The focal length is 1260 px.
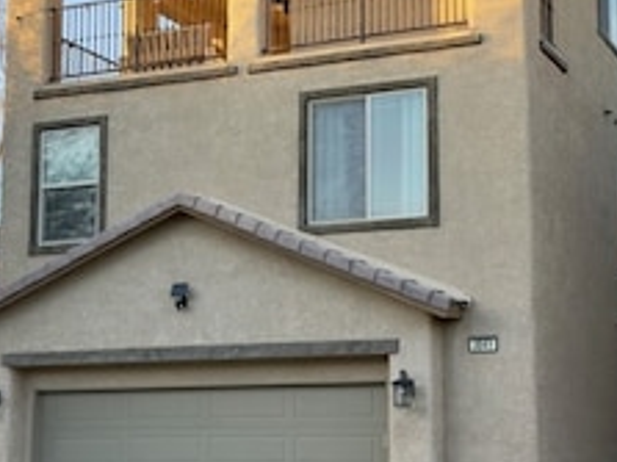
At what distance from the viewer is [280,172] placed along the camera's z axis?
15.0m

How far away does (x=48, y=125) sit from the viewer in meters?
16.5

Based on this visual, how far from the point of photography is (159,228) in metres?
14.8

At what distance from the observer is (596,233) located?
16.3 m

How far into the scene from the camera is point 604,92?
17329 mm

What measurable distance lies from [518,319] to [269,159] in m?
3.68

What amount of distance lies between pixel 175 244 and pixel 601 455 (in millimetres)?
5905

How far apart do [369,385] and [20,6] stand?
7.14 meters

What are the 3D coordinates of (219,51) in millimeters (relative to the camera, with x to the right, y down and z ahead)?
(-1184, -2423, 16984)

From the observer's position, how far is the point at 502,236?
536 inches

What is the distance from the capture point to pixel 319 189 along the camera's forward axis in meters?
14.9

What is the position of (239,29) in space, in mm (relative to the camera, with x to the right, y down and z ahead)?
(-846, -2492, 15543)

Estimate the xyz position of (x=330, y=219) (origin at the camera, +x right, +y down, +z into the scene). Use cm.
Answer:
(26, -13, 1470)

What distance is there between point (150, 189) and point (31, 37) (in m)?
2.85

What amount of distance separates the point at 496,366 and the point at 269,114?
13.7ft

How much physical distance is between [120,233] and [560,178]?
17.2ft

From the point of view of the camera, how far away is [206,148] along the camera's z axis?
1546 centimetres

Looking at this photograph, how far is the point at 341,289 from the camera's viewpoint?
1385cm
